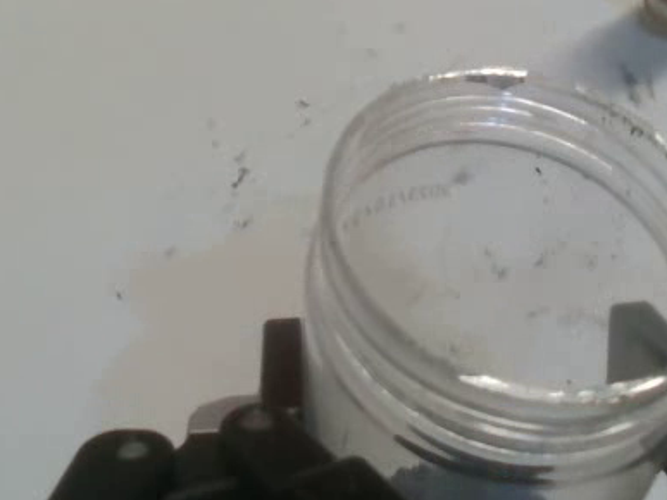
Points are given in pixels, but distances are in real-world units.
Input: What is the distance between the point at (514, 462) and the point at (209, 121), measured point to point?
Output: 38.3 cm
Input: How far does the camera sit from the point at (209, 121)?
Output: 50.7 cm
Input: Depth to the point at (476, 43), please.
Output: 48.6 cm
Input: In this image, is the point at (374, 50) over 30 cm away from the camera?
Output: Yes
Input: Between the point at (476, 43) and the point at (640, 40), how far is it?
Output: 7.1 cm
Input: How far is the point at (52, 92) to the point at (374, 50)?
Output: 17.8 cm
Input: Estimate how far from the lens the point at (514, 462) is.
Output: 14.5 cm
